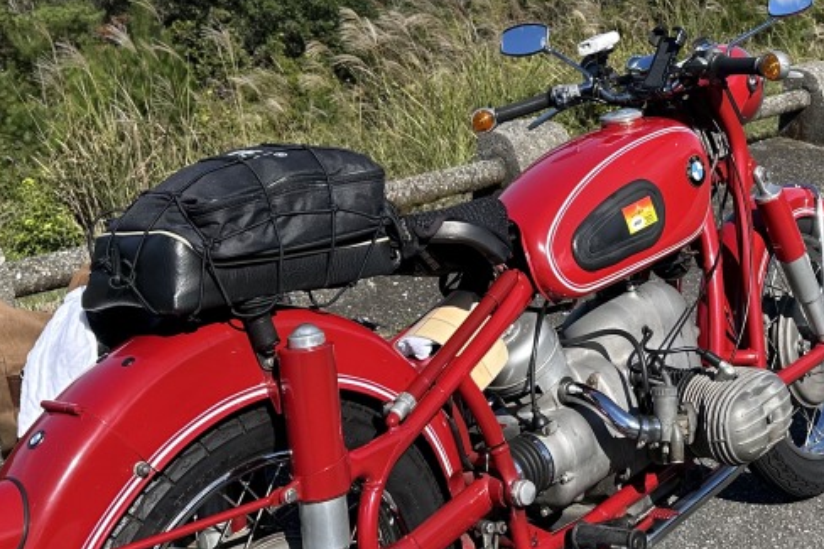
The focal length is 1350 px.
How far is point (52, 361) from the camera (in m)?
2.664
